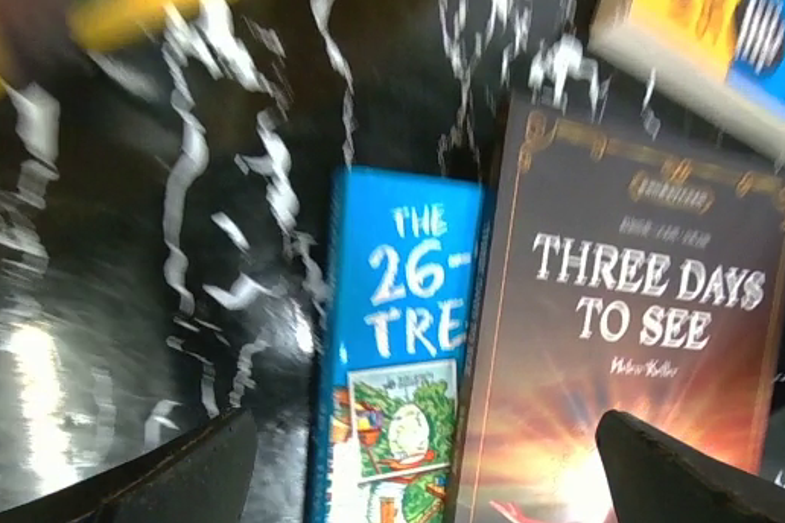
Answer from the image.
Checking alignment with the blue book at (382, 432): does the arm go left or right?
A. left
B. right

A. left

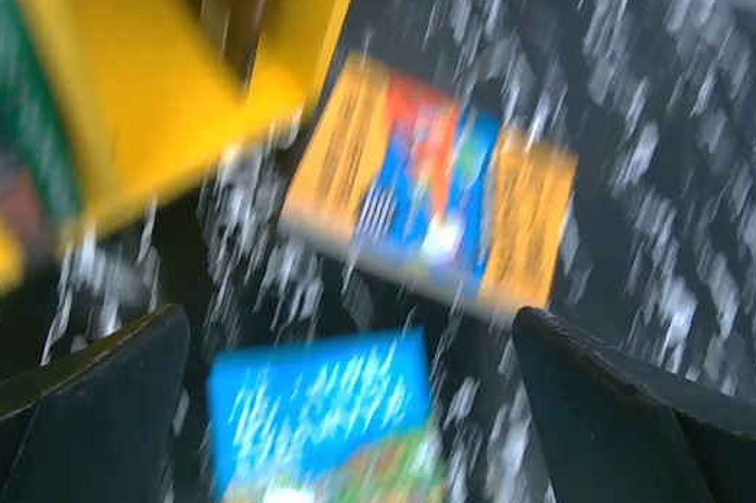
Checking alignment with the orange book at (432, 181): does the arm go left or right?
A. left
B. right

B. right

